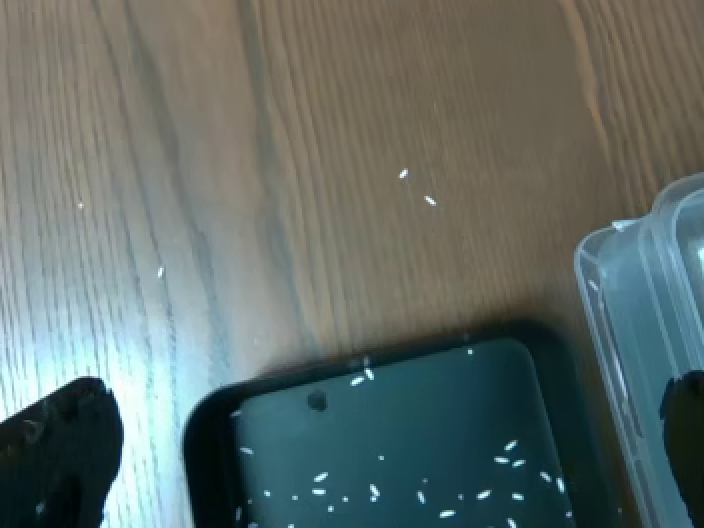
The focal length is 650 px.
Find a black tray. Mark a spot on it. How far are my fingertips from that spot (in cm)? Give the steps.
Where the fingertips would meet: at (380, 411), depth ≈ 9.5 cm
Black tray: at (403, 423), depth ≈ 33.2 cm
Forward = object depth − fingertip depth = 33.2 − 9.5 = 23.7 cm
Right of the fingertips ≈ 0.9 cm
Down from the fingertips ≈ 9.0 cm
Total distance = √(forward² + right² + down²) = √(23.7² + 0.9² + 9.0²) = 25.4 cm
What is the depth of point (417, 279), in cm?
34.9
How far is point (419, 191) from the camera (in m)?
0.36
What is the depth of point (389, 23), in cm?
38.1
